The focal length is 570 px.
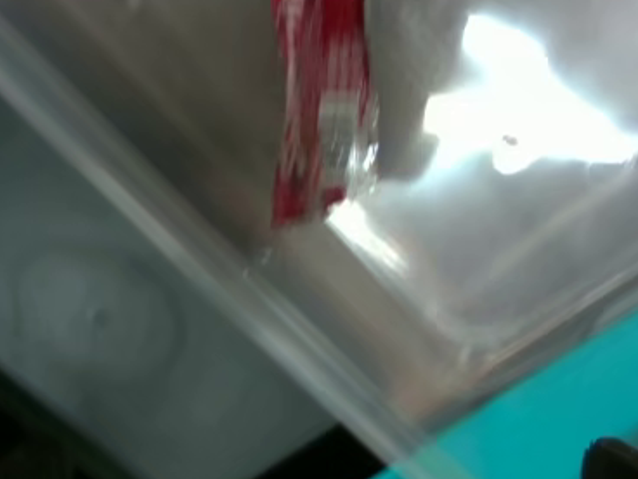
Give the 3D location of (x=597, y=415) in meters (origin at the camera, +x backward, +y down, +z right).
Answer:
(-0.289, 0.093, 0.147)

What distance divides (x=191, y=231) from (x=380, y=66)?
0.110m

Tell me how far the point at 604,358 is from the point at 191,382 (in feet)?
0.688

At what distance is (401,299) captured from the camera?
0.267 meters

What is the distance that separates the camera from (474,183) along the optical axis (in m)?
0.244

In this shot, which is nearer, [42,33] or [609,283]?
[42,33]

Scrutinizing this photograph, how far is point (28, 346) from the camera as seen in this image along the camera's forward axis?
288 mm

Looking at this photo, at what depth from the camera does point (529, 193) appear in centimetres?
24.5

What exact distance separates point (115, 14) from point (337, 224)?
125 millimetres

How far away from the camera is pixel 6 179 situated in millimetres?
255

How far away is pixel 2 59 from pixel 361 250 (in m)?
0.171

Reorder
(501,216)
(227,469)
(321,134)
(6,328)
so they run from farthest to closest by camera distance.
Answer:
(227,469), (6,328), (501,216), (321,134)

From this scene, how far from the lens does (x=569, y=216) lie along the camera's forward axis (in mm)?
248

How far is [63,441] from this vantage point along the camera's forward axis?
0.310 meters

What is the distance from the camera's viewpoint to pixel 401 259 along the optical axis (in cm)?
25.9

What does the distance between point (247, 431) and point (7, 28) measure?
21.9 centimetres

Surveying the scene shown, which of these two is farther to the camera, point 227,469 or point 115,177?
point 227,469

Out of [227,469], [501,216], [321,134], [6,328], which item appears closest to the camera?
[321,134]

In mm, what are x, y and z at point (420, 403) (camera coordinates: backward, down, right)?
(-290, 86, 53)

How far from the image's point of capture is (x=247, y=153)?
9.63 inches

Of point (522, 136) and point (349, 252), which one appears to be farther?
point (349, 252)

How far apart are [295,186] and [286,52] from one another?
4.2cm

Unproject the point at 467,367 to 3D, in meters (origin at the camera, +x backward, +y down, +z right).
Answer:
(-0.277, 0.063, 0.074)
